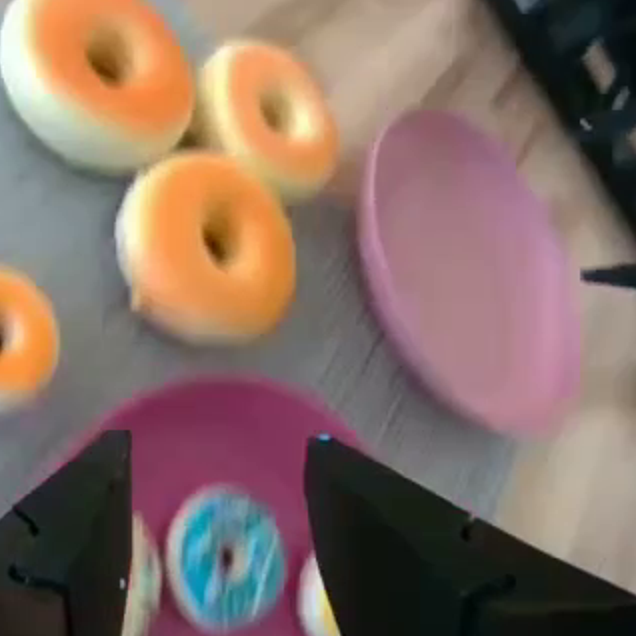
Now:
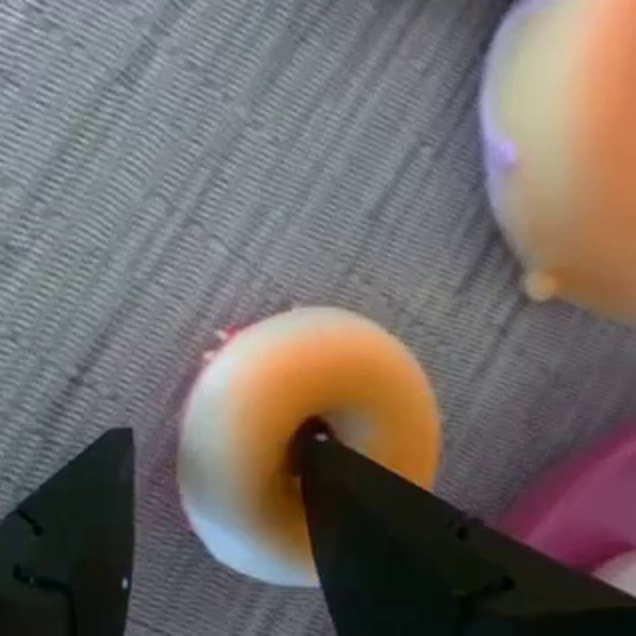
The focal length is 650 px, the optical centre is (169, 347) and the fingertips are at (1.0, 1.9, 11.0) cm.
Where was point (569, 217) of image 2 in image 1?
[145, 265]
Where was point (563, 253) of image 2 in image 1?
[145, 284]
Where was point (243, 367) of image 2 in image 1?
out of view
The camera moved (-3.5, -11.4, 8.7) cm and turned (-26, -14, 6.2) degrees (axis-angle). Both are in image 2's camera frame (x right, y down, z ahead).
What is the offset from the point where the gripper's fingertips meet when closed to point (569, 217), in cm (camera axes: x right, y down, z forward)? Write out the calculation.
Same point in image 1: (145, 265)
Lens distortion: small
Without the rotation = (145, 265) rotated by (26, 14, -6.2) degrees = (290, -91)
Shift in y = -91 - 217 = -308 px
Pixels from centre = -91 - 347 = -438 px
Depth = (focal length * move down - pixels from centre * move ahead) / shift = (650 * (-11.4) - (-438) * 8.7) / (-308) = (-7410 - (-3810.6)) / (-308) = -3599.4 / (-308) = 11.7 cm
Right of the camera = (x - centre x) * depth / focal length = (569 - 169) * 11.7 / 650 = 7.2 cm
Down from the camera = (y - centre y) * depth / focal length = (217 - 347) * 11.7 / 650 = -2.3 cm
From the fingertips = (right, down, depth) - fingertips = (7.2, -2.3, 11.7) - (1.0, 1.9, 11.0) = (6.2, -4.2, 0.7) cm
Would the fingertips close on that exact spot? no
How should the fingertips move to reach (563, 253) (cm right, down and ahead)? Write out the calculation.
Same point in image 1: (145, 284)
Lens distortion: small
Without the rotation = (145, 284) rotated by (26, 14, -6.2) degrees = (292, -64)
Shift in y = -64 - 253 = -317 px
Pixels from centre = -64 - 347 = -411 px
Depth = (focal length * move down - pixels from centre * move ahead) / shift = (650 * (-11.4) - (-411) * 8.7) / (-317) = (-7410 - (-3575.7)) / (-317) = -3834.3 / (-317) = 12.1 cm
Right of the camera = (x - centre x) * depth / focal length = (563 - 169) * 12.1 / 650 = 7.3 cm
Down from the camera = (y - centre y) * depth / focal length = (253 - 347) * 12.1 / 650 = -1.7 cm
From the fingertips = (right, down, depth) - fingertips = (7.3, -1.7, 12.1) - (1.0, 1.9, 11.0) = (6.3, -3.6, 1.1) cm
Would the fingertips close on that exact spot? no
